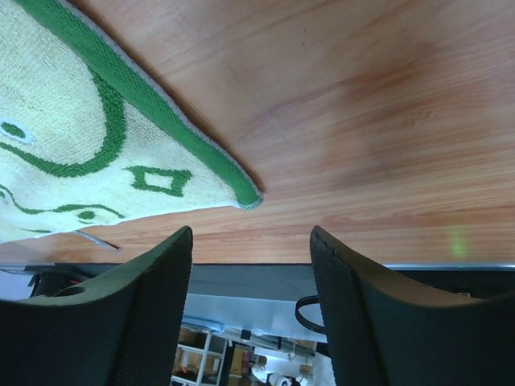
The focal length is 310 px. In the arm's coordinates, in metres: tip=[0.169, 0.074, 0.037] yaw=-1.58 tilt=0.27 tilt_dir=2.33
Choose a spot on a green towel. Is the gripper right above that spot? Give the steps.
Green towel: pixel (99, 149)
Spot straight below the gripper: (261, 191)
Offset right in the picture ≈ -0.083 m
Offset up in the picture ≈ 0.013 m
Picture right, in the arm's axes = (cos(yaw), sin(yaw)) = (cos(-1.58), sin(-1.58)) = (-0.009, -1.000)
Picture up, in the arm's axes = (-sin(yaw), cos(yaw)) = (1.000, -0.009)
Move = offset right * picture right + offset up * picture up = -0.083 * (-0.009, -1.000) + 0.013 * (1.000, -0.009) = (0.014, 0.083) m
Target = tip + move = (0.169, 0.074) + (0.014, 0.083) = (0.183, 0.157) m
Distance to move = sqrt(0.014^2 + 0.083^2) = 0.084 m
Lined up (within 0.02 m)? 0.084 >= 0.02, so no
